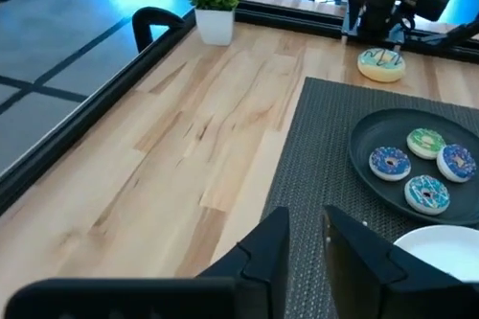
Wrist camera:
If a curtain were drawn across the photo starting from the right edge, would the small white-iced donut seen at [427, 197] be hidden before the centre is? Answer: yes
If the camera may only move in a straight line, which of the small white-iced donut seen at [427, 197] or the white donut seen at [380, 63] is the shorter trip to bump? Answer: the small white-iced donut
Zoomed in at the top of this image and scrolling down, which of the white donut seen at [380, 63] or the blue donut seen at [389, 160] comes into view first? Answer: the white donut
